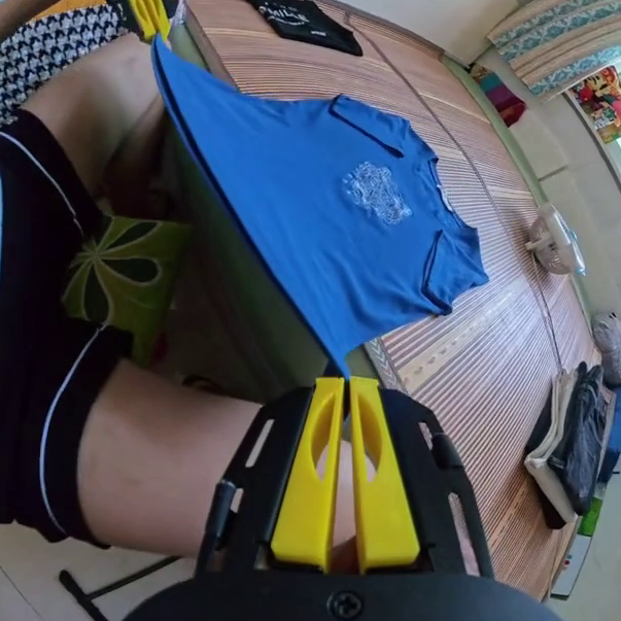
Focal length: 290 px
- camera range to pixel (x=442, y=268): 66 cm
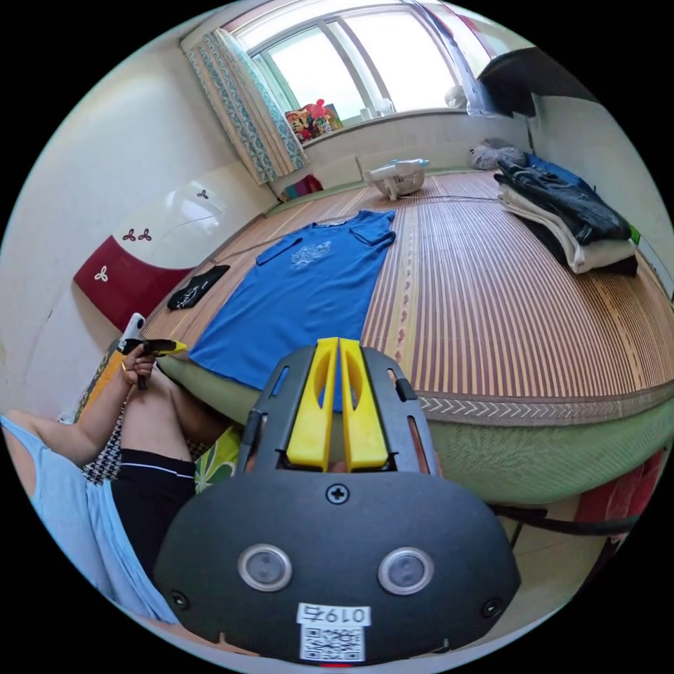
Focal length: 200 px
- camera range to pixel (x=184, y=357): 66 cm
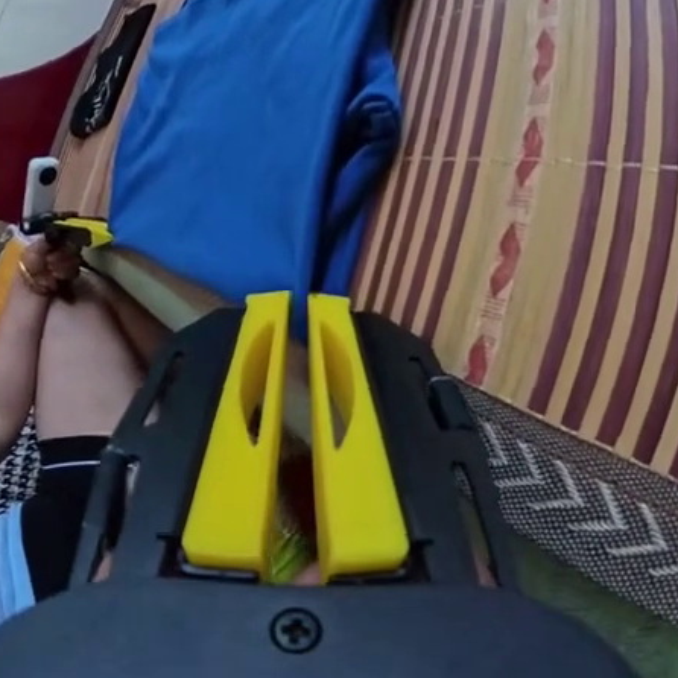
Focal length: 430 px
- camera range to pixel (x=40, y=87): 110 cm
